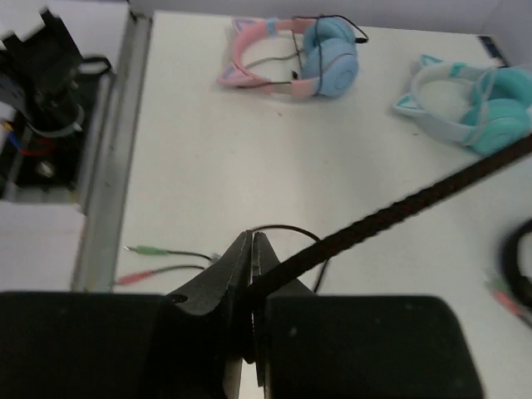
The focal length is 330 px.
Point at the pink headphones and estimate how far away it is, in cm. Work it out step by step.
Position in the image: (329, 70)
Edges: (232, 58), (357, 55)
Size in pixels = sqrt((357 - 232)^2 + (58 - 55)^2) = 125 px
Physical size ≈ 19.0 cm
Distance = focal length * physical size / size in pixels = 330 * 19.0 / 125 = 50.2 cm
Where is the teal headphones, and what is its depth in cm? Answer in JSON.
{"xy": [495, 120], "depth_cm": 45.3}
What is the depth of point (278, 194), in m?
0.42
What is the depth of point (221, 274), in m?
0.09
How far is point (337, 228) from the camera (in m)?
0.41
